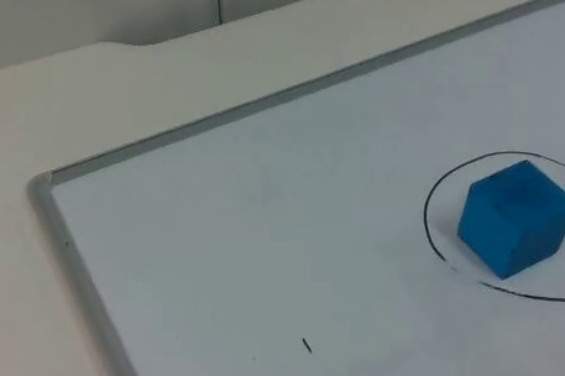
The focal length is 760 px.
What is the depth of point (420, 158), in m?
0.604
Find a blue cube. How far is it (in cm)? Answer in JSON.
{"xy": [518, 215], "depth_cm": 48.6}
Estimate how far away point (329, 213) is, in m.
0.569
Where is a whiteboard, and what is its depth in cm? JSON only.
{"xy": [307, 361], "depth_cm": 48.2}
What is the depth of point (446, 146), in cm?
61.3
